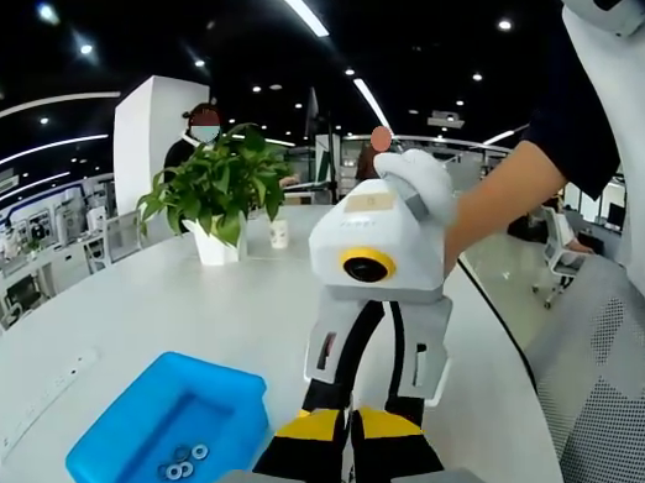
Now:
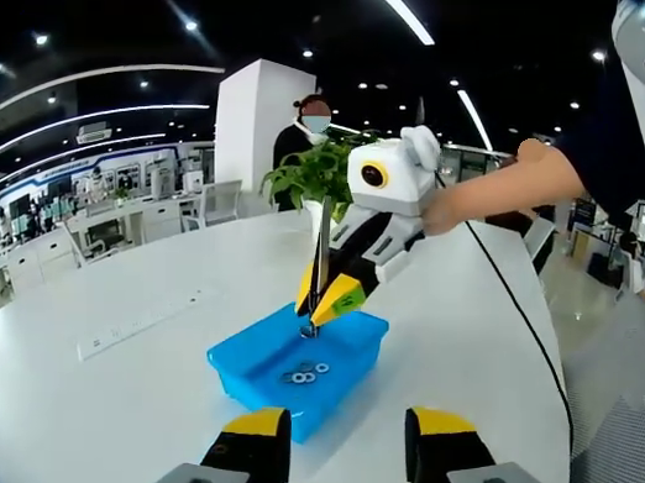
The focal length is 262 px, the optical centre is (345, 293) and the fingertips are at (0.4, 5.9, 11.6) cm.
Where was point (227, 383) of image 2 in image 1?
out of view
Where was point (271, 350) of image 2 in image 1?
[142, 435]
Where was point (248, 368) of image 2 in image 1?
[118, 471]
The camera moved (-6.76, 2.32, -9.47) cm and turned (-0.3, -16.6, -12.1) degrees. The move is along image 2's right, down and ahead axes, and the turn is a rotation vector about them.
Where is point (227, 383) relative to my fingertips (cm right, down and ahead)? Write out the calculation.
In image 1: out of view, so can't triangulate
Depth by eye ≈ 21.4 cm
Right of the camera ≈ -10.9 cm
Down from the camera ≈ 8.4 cm
From the fingertips = (right, down, depth) - fingertips = (-10.9, 8.4, 21.4) - (0.4, 5.9, 11.6) = (-11.3, 2.5, 9.8) cm
Would closing now pinch that exact spot? no
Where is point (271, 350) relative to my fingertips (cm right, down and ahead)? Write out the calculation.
In image 1: (142, 435)
Lens distortion: too large to triangulate
Depth by eye ≈ 30.0 cm
Right of the camera ≈ -9.0 cm
Down from the camera ≈ 6.8 cm
From the fingertips = (right, down, depth) - fingertips = (-9.0, 6.8, 30.0) - (0.4, 5.9, 11.6) = (-9.4, 0.9, 18.4) cm
Would closing now pinch that exact spot? no
